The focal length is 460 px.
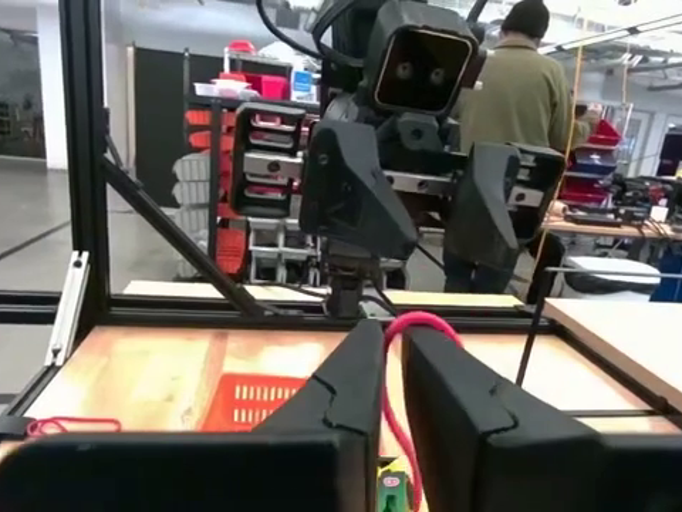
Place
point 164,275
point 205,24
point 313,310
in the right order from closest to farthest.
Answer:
1. point 313,310
2. point 164,275
3. point 205,24

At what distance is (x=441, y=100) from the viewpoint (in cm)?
25.7

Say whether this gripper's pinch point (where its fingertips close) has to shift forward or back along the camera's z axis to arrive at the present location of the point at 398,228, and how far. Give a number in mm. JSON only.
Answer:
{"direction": "forward", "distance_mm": 73}

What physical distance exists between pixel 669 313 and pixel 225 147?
7.655ft

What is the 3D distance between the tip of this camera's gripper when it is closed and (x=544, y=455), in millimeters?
66

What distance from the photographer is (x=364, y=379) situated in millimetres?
73

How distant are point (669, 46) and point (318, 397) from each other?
576.7cm

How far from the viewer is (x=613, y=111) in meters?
4.659

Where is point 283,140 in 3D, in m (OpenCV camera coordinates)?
(-0.029, -0.059, 0.235)

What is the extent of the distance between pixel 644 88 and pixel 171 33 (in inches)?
181.31

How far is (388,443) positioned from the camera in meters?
0.452

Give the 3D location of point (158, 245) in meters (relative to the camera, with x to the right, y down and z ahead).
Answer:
(-1.392, -0.081, 3.502)

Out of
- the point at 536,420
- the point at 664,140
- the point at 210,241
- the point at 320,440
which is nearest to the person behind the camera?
the point at 320,440

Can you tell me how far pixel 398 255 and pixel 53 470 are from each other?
6.09 inches

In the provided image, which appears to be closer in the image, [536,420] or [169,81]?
[536,420]

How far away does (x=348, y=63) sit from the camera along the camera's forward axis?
0.966 ft

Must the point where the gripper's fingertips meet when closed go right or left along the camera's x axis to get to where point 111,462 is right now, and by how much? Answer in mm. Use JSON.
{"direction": "left", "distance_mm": 29}

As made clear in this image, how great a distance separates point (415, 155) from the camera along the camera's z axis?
0.249m

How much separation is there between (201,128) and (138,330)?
228.8 centimetres

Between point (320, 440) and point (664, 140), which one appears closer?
point (320, 440)

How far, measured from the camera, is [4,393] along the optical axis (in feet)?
5.827

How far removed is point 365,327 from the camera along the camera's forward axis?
97 millimetres

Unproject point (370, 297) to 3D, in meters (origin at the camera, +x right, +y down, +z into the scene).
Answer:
(0.046, 0.067, 0.730)

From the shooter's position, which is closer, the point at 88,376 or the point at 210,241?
the point at 88,376

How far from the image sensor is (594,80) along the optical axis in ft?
15.225

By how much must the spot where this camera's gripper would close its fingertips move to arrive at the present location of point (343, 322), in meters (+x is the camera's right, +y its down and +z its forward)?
(-0.008, 0.083, 0.601)

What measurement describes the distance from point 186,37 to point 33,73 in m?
1.687
